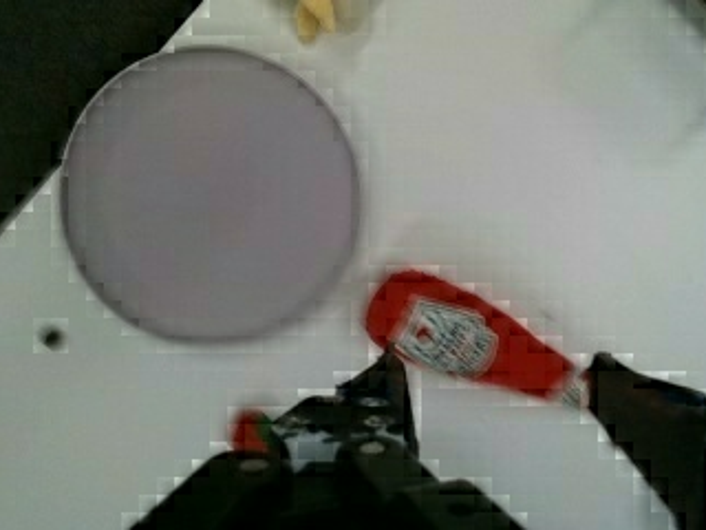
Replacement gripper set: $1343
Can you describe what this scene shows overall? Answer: A robot gripper's black fingers reach over a white surface with a round grey disc and a red bottle-shaped item with a pale label. A small red object is partly hidden behind the gripper, and a yellowish object is cut off by the top edge. A dark area fills the upper left corner.
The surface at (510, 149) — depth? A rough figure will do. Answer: 0.58 meters
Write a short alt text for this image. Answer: Black gripper fingers near a red ketchup bottle and a round grey plate on a white surface.
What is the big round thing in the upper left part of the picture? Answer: A grey plate
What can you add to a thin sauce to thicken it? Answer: A cornstarch slurry
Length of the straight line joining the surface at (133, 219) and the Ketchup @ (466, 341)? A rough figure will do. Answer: 0.28 meters
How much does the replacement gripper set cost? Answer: The replacement gripper set costs $1343.
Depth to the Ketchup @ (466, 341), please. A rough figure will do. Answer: 0.55 meters
